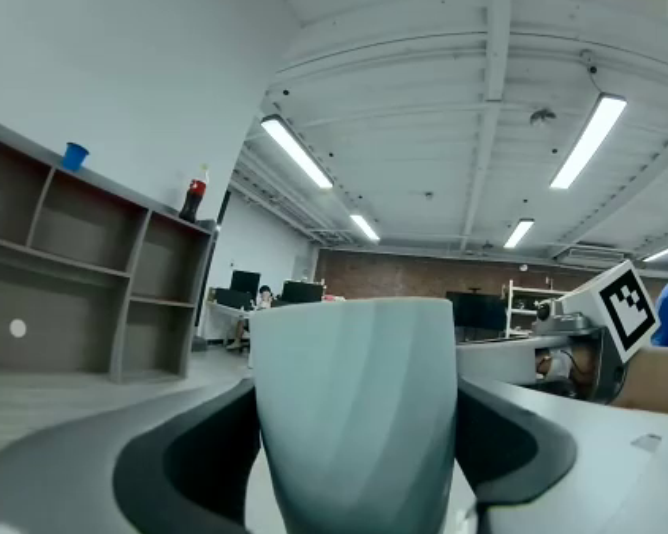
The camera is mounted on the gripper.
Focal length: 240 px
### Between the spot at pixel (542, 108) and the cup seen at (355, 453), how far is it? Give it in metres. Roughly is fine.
2.2 metres

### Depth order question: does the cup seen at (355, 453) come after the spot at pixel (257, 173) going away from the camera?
No

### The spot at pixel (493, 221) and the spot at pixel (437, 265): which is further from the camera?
The spot at pixel (437, 265) is farther.

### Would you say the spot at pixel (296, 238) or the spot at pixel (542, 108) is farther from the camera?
The spot at pixel (296, 238) is deeper.

